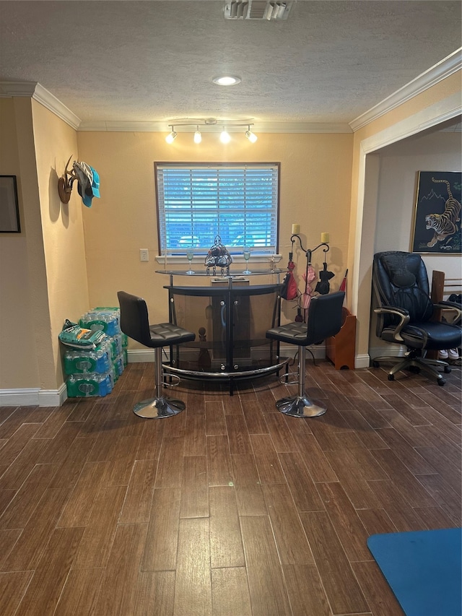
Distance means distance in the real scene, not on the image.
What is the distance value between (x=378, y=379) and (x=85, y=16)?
3.52 meters

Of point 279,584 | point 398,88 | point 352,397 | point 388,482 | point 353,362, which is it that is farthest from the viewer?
point 353,362

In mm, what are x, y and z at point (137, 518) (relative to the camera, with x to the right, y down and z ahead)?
(-472, 1064, 1997)

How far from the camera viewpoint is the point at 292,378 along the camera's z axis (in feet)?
12.5

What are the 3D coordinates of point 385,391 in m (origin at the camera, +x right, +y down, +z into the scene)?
(1.38, 0.75, 3.52)

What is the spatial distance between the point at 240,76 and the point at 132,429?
8.29 ft

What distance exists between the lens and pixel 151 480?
230 cm

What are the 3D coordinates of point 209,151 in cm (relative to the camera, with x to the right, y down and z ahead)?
(-22, -158, 400)

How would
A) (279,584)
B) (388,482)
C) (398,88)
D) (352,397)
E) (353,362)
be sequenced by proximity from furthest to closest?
(353,362) > (352,397) > (398,88) > (388,482) > (279,584)

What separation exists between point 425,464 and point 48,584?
83.7 inches

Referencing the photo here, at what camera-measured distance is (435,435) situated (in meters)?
2.79

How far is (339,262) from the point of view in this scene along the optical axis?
14.0ft

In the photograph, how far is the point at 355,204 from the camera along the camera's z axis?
13.3 ft

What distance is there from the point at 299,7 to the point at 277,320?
2.52 meters

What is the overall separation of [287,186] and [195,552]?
337 centimetres

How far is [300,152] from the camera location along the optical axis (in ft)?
13.2

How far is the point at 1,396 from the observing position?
3.25 metres

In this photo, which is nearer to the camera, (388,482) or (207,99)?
(388,482)

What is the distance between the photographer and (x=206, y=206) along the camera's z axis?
4125 mm

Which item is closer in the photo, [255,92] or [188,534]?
[188,534]

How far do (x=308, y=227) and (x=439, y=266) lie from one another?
58.3 inches

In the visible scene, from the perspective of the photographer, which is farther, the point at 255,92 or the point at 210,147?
the point at 210,147

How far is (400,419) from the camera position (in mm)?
3018
